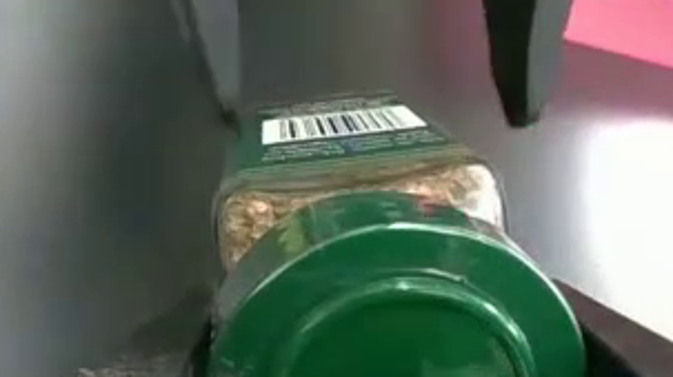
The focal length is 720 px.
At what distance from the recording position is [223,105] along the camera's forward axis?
0.494 feet

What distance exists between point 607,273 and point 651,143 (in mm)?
112

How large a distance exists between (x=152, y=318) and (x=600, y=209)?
0.895 feet

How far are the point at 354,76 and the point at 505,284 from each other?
0.324 m

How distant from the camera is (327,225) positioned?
82mm

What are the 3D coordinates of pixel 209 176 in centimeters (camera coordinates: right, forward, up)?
(-5.9, 33.7, 0.6)

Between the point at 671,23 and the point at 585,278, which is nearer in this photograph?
the point at 585,278

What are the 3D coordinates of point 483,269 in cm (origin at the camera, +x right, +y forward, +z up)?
(1.6, 7.9, -0.9)

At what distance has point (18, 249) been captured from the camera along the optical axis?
289 millimetres

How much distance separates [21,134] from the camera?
30.7 cm

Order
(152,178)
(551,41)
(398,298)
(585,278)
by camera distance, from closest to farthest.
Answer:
(398,298) → (551,41) → (152,178) → (585,278)

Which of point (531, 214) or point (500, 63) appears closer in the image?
point (500, 63)

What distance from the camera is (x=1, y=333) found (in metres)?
0.275

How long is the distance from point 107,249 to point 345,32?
0.595 feet

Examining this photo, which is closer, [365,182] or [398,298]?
[398,298]

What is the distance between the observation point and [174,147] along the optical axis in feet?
1.098

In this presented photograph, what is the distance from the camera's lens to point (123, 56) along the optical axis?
341 mm

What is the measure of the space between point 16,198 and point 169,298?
7.5 cm

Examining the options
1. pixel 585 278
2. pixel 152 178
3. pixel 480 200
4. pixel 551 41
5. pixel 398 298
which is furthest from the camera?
pixel 585 278

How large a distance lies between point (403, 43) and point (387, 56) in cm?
1.6

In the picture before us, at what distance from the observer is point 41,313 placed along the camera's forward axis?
283 mm

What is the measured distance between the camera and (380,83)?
1.317ft

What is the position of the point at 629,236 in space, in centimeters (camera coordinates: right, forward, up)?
(17.5, 43.5, -2.9)
